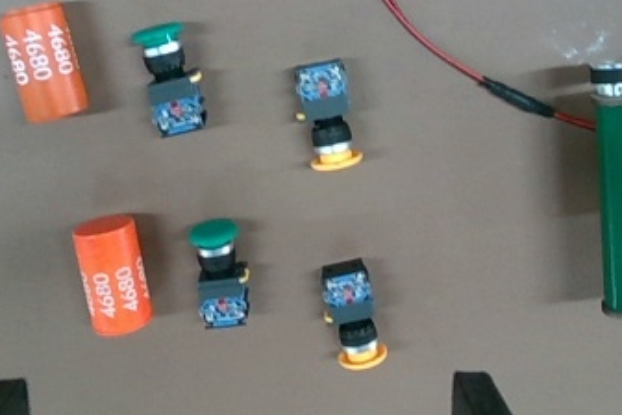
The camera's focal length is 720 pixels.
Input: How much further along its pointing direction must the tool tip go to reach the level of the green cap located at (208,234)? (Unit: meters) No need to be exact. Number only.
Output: 0.37
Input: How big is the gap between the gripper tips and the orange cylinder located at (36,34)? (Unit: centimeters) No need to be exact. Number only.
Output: 39
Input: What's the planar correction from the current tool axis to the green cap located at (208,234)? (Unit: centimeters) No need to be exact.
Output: 5 left, 6 down
